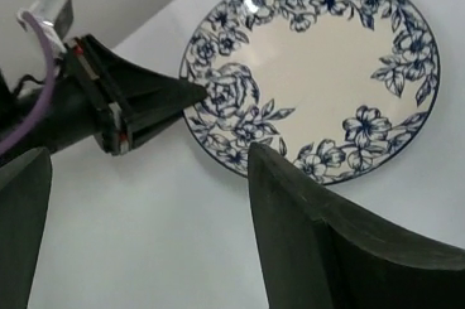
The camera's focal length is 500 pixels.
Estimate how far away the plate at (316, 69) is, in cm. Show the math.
Actual size ≈ 23.0 cm
Opposite edges: (181, 62), (438, 85)
Size in the image = √((438 − 181)² + (85 − 62)²) = 258 px
Depth = focal length × actual size ÷ size in the image = 500 × 23.0 ÷ 258 = 44.6 cm
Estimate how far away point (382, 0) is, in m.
0.460
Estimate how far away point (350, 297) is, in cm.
6.8
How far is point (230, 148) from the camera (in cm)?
45.5
